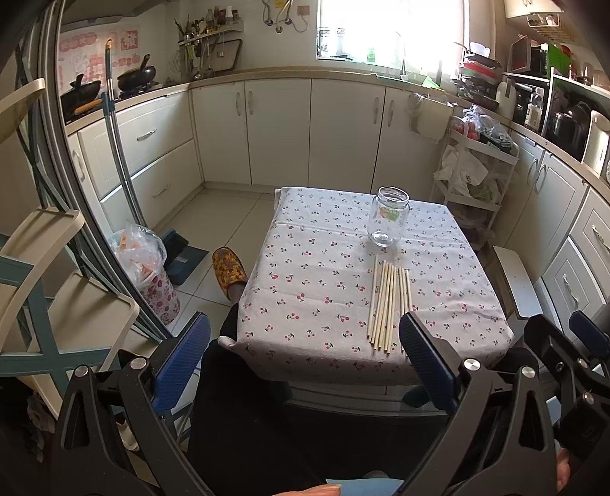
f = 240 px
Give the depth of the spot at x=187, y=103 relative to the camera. around 110.3 centimetres
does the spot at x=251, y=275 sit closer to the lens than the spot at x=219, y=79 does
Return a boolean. true
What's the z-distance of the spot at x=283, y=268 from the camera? around 44.9 centimetres
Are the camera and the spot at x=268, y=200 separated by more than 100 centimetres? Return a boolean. true
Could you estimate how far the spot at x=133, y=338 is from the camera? around 39.2 centimetres
